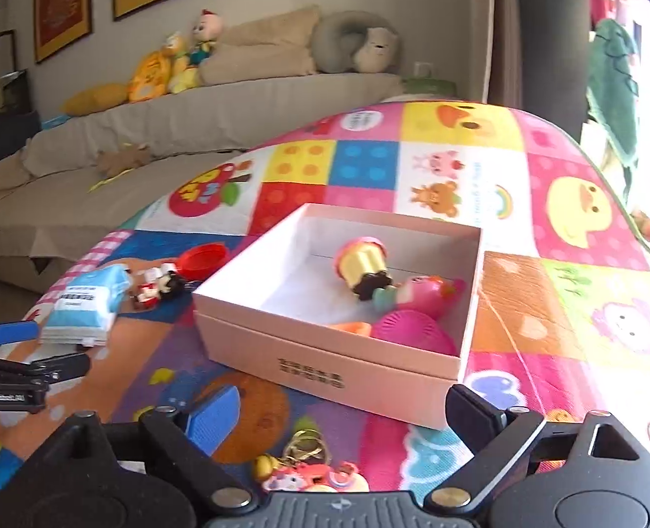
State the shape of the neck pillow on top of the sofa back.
A curved U shape
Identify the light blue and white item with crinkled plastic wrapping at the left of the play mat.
A small plastic packet
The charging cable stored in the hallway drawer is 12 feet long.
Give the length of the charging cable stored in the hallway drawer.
12 feet
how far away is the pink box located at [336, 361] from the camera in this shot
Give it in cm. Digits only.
22.8
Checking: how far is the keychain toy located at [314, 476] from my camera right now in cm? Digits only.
18.4
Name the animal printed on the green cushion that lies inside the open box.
There is no green cushion in the open box; it holds a few small colorful toys.
